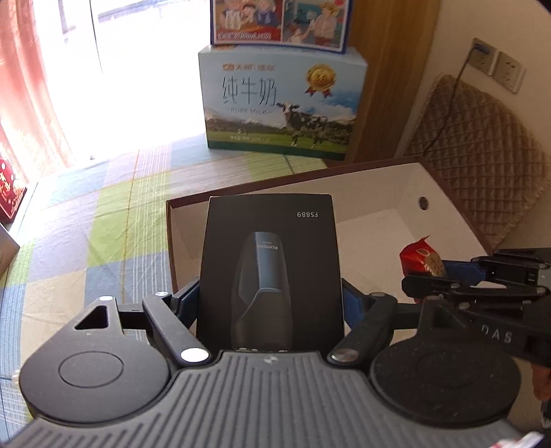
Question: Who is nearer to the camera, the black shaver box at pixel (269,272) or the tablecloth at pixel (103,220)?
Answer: The black shaver box is nearer the lens.

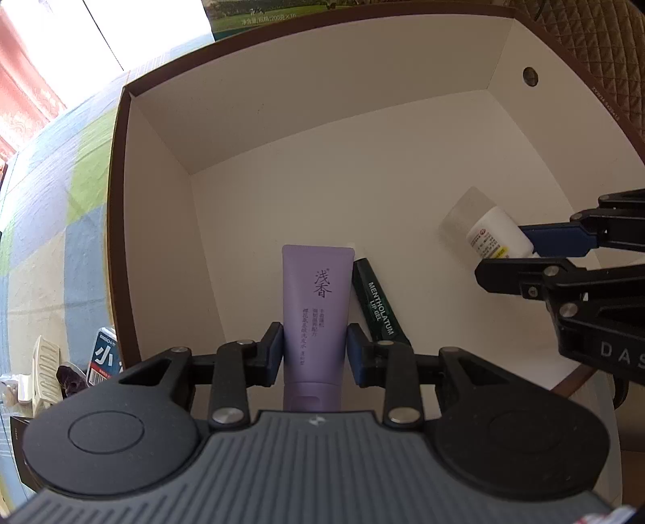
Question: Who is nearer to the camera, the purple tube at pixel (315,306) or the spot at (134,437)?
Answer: The spot at (134,437) is nearer the lens.

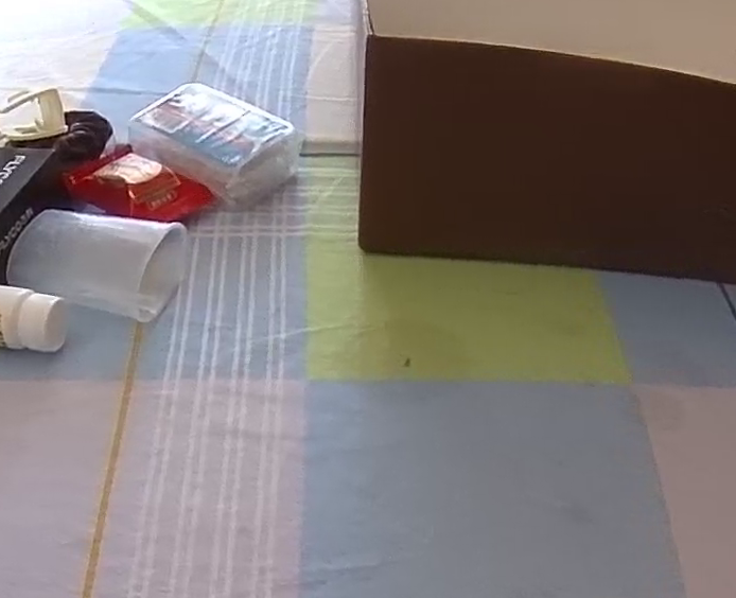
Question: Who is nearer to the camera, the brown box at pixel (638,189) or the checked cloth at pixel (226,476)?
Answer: The checked cloth is nearer the lens.

